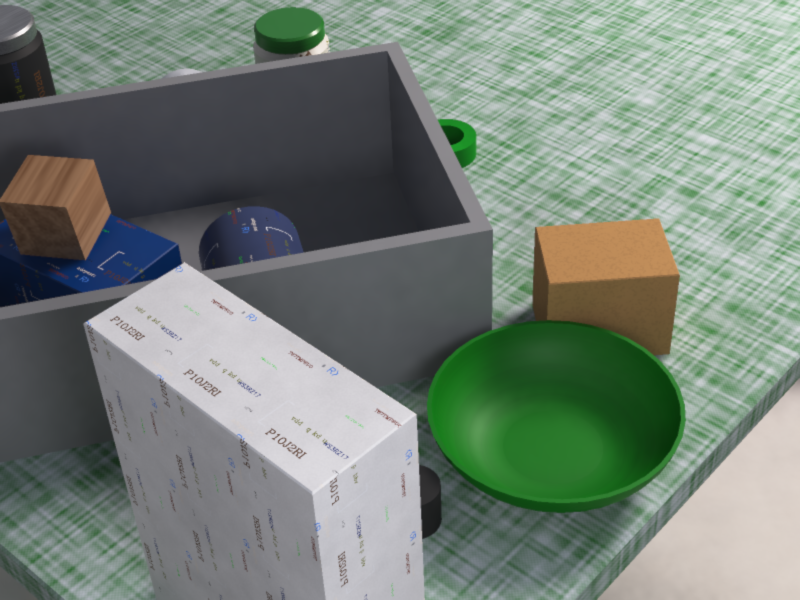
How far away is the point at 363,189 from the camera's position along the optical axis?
42.35 inches

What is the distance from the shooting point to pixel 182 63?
4.120 ft

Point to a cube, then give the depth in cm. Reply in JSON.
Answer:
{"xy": [55, 207], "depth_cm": 87.5}

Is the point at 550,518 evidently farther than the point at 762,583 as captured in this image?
No

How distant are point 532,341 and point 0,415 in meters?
0.357

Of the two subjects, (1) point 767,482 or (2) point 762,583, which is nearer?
(2) point 762,583

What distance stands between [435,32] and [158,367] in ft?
2.521

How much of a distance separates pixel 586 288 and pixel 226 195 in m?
0.345

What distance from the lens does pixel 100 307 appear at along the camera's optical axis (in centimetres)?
79.7

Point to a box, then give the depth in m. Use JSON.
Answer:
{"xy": [608, 279], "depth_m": 0.863}

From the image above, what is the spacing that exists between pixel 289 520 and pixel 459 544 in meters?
0.251

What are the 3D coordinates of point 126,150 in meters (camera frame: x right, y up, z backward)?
(-0.217, 0.119, -1.017)

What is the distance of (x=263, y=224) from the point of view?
920 millimetres

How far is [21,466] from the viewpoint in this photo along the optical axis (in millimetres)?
854

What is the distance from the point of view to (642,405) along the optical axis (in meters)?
0.850

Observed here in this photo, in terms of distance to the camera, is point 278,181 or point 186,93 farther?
point 278,181

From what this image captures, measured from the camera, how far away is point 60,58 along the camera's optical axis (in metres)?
1.273

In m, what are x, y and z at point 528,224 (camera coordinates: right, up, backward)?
(0.104, 0.061, -1.035)

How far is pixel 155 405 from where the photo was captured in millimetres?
604
